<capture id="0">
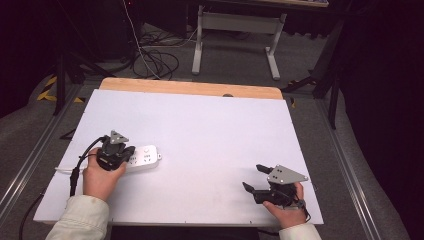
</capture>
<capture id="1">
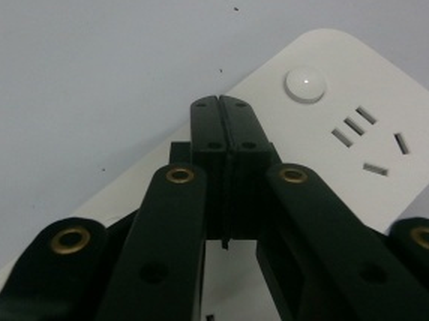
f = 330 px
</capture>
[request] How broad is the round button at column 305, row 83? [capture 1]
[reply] About 1.4 cm.
